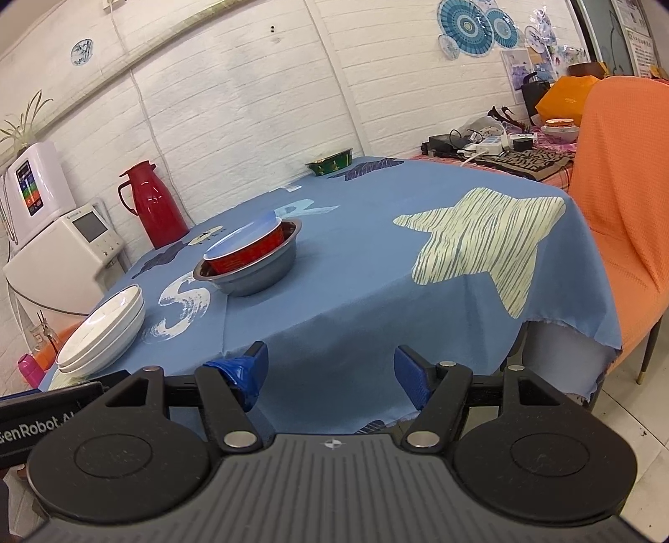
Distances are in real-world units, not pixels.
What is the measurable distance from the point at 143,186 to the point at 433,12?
1312 mm

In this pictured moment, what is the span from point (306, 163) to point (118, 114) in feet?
2.399

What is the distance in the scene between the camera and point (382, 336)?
27.8 centimetres

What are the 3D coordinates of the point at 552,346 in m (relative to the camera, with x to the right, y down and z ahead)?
(0.355, 0.121, 0.407)

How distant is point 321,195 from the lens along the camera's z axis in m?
0.671

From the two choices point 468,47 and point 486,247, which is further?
point 468,47

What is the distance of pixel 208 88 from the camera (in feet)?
2.851

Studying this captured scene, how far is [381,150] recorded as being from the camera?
3.600 feet

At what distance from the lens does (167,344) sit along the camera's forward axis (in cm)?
31.2

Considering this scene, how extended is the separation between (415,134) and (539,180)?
2.034 ft

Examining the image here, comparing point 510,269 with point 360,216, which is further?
point 360,216

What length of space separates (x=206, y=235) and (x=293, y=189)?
286 mm

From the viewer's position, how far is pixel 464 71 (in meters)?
1.042

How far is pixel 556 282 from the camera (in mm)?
323

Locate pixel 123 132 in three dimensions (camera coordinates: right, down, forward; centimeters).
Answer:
(-74.2, -49.2, 83.5)

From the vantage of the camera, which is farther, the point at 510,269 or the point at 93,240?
the point at 93,240

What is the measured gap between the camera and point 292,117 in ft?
3.224

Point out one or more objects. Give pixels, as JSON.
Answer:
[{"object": "orange-covered chair", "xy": [622, 200]}]
